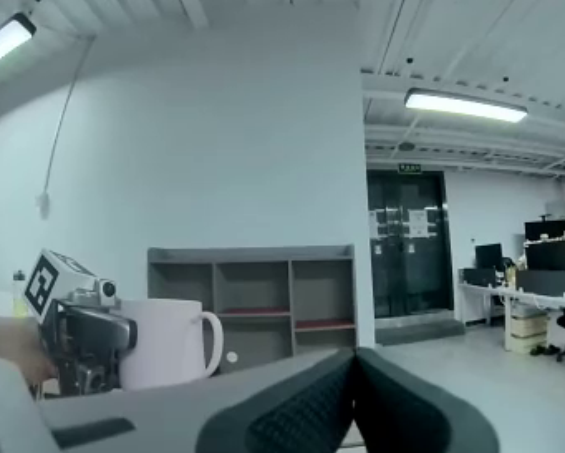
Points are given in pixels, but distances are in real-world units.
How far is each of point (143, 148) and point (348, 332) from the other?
1.38 meters

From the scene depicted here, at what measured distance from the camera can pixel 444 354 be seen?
2405 mm

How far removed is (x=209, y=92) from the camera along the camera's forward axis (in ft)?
4.28

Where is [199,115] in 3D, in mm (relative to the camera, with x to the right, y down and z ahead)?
(-456, -576, 1291)

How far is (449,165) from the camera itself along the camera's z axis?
3242 millimetres

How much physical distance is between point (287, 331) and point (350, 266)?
1.225ft

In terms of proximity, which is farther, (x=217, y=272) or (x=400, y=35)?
(x=400, y=35)

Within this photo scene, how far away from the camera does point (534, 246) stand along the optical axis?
172.8 cm

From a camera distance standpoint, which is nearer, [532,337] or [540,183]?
[532,337]

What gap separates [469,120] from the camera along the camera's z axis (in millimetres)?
2331

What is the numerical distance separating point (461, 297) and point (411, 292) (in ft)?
2.83

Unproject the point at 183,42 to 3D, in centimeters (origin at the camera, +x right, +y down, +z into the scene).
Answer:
(-68.9, -113.8, 140.3)

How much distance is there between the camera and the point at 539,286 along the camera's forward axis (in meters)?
1.59

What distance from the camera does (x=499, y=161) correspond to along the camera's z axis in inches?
120.28

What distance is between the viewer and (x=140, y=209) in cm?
126.9

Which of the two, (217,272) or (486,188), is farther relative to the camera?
(486,188)

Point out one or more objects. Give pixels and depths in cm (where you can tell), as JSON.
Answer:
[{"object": "shelf", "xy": [255, 301], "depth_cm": 108.7}, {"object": "cup", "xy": [164, 342]}]

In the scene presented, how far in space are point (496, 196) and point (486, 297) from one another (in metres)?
1.85
